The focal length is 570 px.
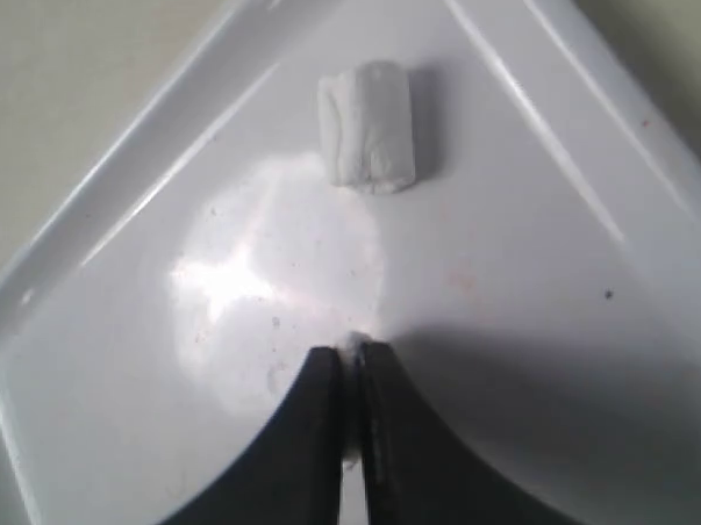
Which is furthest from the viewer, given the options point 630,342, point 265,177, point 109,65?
point 109,65

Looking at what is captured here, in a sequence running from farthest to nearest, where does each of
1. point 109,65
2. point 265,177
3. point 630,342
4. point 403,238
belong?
point 109,65 > point 265,177 > point 403,238 > point 630,342

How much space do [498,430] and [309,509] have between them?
0.070 meters

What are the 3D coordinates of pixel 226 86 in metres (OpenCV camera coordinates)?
(-0.035, -0.050, 0.160)

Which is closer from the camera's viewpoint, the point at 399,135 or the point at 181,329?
the point at 399,135

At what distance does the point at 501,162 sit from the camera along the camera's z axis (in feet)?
0.400

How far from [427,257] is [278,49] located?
0.069 metres

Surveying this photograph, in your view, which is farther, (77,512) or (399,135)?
(77,512)

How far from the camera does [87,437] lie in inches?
7.82

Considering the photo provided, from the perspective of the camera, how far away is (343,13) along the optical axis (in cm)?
14.0

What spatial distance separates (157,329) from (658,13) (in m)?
0.154

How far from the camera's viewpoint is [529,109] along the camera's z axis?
0.388 feet

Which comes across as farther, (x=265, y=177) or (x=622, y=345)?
(x=265, y=177)

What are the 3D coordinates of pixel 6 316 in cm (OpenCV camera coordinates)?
(-13.1, 2.0, 22.1)

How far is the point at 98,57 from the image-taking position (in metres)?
0.193

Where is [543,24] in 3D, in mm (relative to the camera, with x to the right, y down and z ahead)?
(38, -47, 113)

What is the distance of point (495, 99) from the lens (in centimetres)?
12.2

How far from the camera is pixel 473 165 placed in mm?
125

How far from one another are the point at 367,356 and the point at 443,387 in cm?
3.0

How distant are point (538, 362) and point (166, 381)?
113mm

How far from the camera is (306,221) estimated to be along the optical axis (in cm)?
14.9

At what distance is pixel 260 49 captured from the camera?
15.2 centimetres

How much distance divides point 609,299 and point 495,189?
1.23 inches
